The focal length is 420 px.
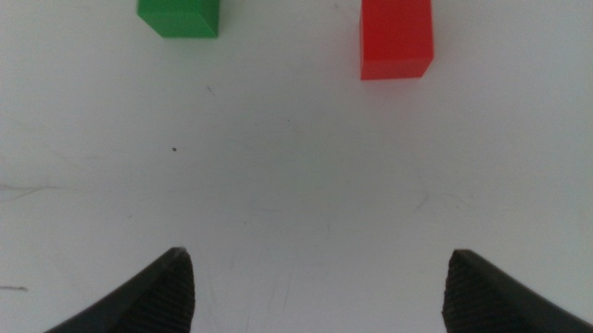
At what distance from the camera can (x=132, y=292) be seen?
0.290 feet

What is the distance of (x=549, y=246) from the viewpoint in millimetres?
317

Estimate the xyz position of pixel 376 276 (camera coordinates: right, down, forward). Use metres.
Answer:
(0.062, 0.086, 0.327)

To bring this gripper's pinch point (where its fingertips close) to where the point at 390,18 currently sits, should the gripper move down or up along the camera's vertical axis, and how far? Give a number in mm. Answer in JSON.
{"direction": "up", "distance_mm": 132}

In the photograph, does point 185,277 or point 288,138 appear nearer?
point 185,277

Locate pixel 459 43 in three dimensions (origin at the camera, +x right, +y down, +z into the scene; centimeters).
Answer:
(12.8, -9.6, 33.2)

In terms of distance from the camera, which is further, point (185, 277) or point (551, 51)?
point (551, 51)

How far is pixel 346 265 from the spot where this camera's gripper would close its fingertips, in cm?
21.9

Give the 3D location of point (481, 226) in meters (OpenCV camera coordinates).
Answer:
(0.141, 0.046, 0.322)

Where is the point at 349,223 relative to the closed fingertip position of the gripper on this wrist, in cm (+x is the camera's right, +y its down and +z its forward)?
(3.5, 1.4, 21.2)

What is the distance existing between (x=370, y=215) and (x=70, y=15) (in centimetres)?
31.0

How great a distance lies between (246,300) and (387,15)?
0.24 metres

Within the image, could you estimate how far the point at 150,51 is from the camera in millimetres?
358

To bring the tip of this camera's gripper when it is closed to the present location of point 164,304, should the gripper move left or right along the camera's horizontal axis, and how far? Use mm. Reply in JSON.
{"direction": "left", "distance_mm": 37}

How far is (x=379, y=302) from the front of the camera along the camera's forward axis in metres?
0.33

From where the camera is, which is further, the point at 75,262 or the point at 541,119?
the point at 75,262

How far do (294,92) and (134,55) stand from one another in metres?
0.14

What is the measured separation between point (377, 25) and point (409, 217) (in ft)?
0.48

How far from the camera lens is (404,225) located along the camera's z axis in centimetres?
32.7

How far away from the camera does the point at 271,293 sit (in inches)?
13.15

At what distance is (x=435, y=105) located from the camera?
1.084 ft

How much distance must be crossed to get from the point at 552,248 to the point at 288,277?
0.20 meters

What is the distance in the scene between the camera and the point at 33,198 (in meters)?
0.36

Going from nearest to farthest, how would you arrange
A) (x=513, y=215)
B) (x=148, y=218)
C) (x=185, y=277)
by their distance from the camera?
1. (x=185, y=277)
2. (x=513, y=215)
3. (x=148, y=218)

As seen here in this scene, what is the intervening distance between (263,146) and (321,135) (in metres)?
0.05

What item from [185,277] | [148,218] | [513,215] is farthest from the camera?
[148,218]

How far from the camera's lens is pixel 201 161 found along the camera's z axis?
1.145ft
